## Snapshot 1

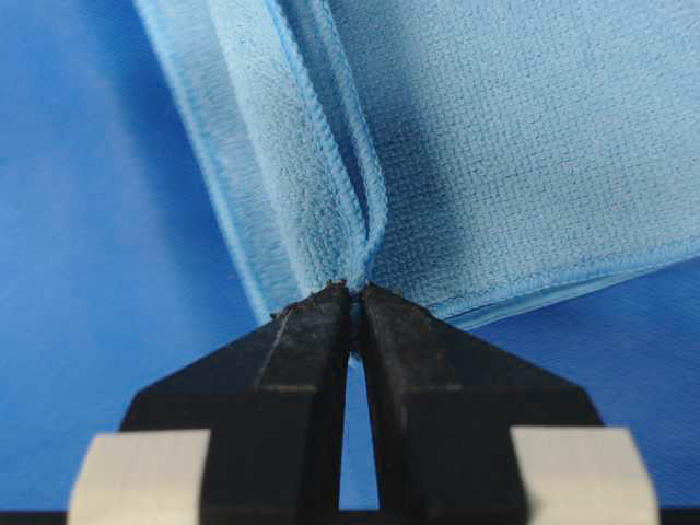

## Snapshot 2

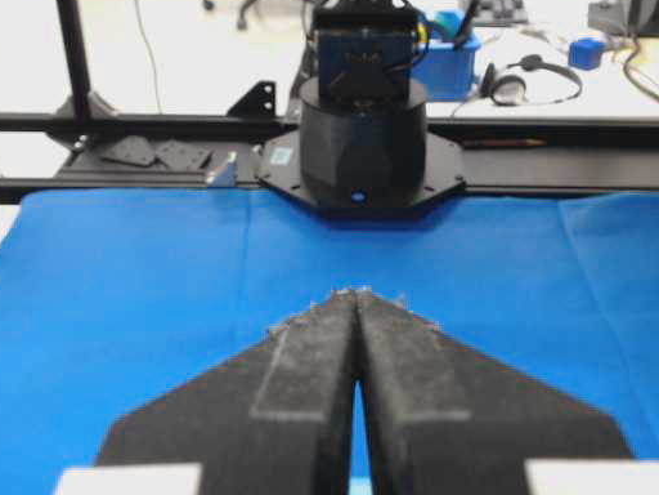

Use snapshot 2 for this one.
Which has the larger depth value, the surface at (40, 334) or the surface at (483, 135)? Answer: That would be the surface at (483, 135).
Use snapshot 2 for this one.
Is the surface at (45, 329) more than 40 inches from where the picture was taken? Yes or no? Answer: no
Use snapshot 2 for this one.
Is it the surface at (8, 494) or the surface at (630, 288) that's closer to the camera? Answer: The nearer one is the surface at (8, 494).
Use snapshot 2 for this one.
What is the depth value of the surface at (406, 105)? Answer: The surface at (406, 105) sits about 28.3 inches away.
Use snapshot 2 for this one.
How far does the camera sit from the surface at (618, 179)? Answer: The depth is 32.1 inches.
